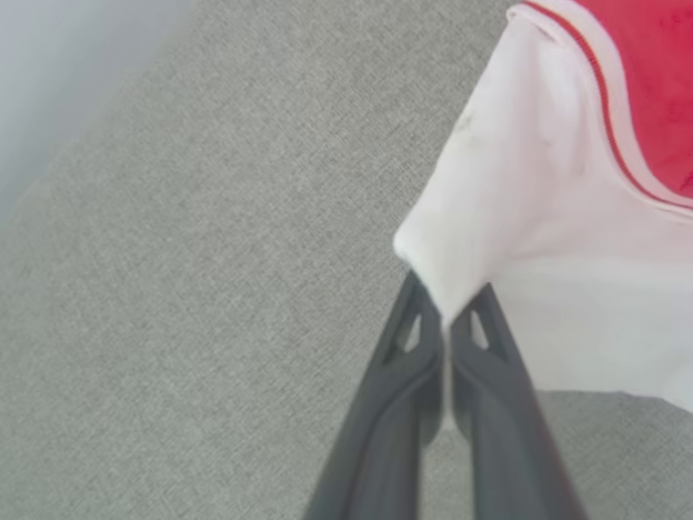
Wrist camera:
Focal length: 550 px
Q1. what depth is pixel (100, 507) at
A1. 11.3 inches

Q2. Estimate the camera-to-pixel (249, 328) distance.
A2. 10.2 inches

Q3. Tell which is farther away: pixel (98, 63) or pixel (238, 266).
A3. pixel (98, 63)

